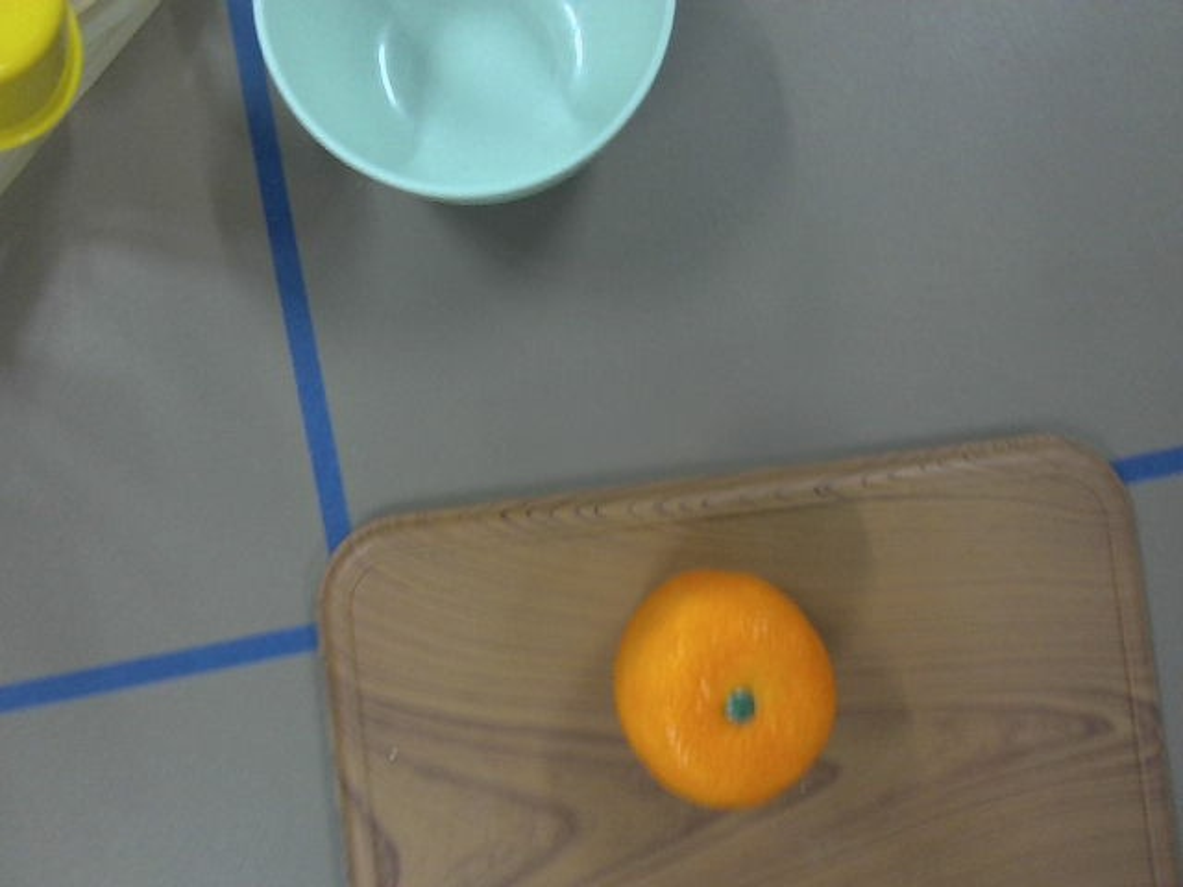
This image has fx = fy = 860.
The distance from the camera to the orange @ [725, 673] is 0.261 m.
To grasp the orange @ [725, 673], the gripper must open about 0.067 m.
